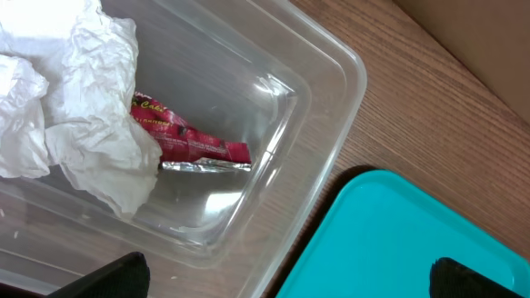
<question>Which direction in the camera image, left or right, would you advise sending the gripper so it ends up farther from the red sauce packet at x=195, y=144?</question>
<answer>Right</answer>
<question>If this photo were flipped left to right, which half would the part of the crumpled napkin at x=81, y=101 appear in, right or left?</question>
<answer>Right</answer>
